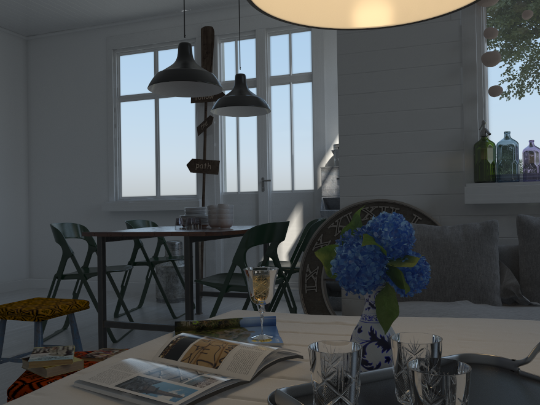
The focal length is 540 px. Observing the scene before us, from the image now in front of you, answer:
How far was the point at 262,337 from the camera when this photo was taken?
1474 mm

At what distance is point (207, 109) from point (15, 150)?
3.01 m

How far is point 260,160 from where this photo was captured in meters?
6.71

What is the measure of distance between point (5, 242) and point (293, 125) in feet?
14.3

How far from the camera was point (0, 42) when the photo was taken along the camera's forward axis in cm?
764

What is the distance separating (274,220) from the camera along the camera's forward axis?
6.70m

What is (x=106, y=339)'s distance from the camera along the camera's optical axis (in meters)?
4.26

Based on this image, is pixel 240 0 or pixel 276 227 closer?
pixel 276 227

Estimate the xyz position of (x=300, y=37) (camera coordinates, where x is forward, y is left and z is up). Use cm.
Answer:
(662, -37, 200)

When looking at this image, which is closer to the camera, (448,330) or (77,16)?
(448,330)

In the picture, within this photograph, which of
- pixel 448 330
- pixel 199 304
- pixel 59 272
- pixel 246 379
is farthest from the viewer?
pixel 199 304

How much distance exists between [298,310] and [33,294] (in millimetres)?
3810

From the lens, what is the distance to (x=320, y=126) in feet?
21.1

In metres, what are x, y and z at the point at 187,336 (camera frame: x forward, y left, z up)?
(1.37, 0.21, -0.34)

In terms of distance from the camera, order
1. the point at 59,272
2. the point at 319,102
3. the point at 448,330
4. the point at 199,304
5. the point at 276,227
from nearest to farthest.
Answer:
the point at 448,330
the point at 276,227
the point at 59,272
the point at 199,304
the point at 319,102

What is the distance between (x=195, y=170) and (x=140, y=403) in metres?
5.88

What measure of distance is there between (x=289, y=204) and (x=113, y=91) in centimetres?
299

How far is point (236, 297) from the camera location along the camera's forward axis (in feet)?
18.1

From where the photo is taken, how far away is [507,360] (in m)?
1.18

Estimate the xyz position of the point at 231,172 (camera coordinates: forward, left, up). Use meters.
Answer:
(6.94, 0.49, 0.38)

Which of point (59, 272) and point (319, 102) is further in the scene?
point (319, 102)

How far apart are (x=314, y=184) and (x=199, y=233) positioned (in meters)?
2.82

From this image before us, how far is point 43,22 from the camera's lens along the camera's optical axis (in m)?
7.46
